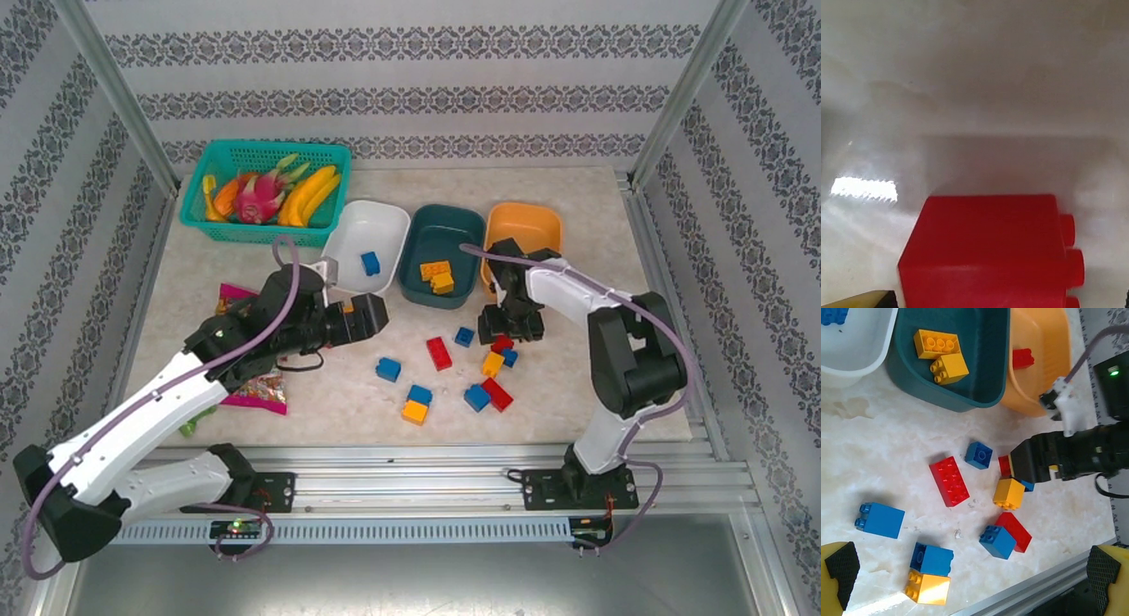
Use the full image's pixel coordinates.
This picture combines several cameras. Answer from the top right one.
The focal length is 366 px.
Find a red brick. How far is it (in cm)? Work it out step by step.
Location: (982, 269)
Edges: (900, 277), (1084, 277)
Size in the image = 1084 − 900 = 184 px
Physical size ≈ 4.3 cm
Depth = focal length × physical size / size in the image = 366 × 4.3 / 184 = 8.6 cm
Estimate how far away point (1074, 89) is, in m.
0.095
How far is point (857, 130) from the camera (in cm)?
10.1
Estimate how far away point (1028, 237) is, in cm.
9.0
